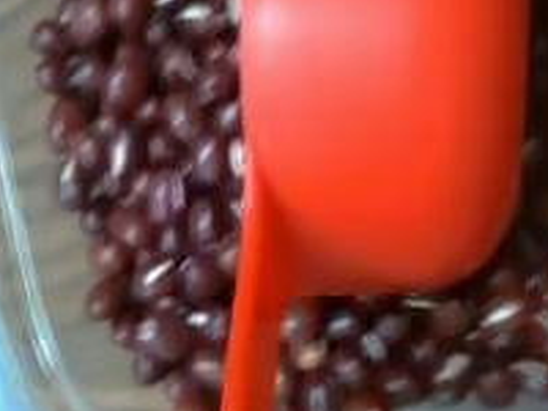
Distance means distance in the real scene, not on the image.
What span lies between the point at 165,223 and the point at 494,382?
0.170 ft

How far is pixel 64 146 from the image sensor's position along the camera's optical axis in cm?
12.6

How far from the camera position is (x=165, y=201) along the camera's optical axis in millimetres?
118

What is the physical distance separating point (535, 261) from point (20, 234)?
7.2 centimetres

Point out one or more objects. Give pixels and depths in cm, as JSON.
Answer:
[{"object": "red scoop", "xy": [382, 45], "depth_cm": 9.2}]

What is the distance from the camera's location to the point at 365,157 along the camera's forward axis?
3.72 inches

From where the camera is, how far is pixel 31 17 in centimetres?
13.2

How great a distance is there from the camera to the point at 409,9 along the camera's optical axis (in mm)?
92

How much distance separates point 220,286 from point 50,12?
0.05m

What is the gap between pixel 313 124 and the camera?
0.09m

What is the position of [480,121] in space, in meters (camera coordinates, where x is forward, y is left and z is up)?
(0.095, -0.022, 0.009)

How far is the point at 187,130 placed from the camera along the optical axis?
0.12 m

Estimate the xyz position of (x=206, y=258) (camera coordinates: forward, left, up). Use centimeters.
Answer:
(11.7, 0.9, -0.7)

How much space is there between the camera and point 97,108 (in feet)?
0.41
